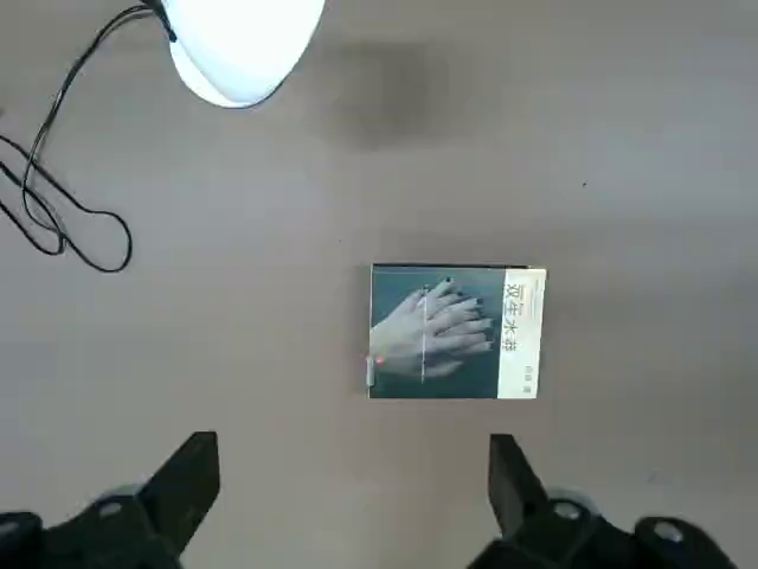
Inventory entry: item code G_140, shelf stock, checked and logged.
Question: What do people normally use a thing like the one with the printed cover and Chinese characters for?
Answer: It is a book, which is normally used for reading.

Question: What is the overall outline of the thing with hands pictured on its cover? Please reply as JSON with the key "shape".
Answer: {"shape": "rectangular"}

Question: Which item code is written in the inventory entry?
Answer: The item code in the entry is G_140.

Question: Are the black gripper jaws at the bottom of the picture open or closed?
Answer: The gripper is open, with its two jaws spread well apart.

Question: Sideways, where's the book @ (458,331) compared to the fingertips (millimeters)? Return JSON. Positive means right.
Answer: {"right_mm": 96}

